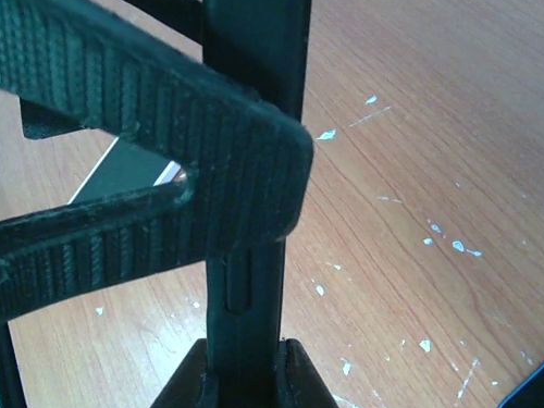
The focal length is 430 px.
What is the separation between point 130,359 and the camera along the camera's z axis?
307 mm

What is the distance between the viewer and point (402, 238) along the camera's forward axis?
0.264 meters

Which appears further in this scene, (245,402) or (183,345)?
(183,345)

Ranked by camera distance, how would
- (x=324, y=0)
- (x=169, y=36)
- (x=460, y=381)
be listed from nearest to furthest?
(x=460, y=381)
(x=324, y=0)
(x=169, y=36)

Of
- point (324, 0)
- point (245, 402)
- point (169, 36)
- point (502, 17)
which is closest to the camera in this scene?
point (245, 402)

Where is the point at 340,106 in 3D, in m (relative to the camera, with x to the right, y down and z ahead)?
(0.048, -0.070, 0.310)

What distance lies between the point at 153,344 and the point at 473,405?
0.677ft

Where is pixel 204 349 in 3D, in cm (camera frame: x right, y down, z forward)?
(-1.3, 2.8, 8.1)

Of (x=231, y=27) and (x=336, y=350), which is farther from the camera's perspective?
(x=336, y=350)

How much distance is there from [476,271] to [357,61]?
0.549ft

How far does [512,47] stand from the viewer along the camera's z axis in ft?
0.909

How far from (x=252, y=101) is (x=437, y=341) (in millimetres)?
227

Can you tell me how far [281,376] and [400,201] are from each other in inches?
8.53

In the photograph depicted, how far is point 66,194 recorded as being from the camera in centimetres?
39.0

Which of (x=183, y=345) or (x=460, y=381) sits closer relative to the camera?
(x=460, y=381)

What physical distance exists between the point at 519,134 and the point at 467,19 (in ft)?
0.301

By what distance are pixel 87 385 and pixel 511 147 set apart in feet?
1.099

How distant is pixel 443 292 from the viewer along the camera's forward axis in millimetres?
246

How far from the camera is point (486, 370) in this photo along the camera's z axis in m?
0.226

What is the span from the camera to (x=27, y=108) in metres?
0.121

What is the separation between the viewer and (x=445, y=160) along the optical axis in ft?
0.884

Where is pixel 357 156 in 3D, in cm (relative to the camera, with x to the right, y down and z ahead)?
(5.7, -3.2, 29.2)

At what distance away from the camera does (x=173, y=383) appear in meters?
0.069
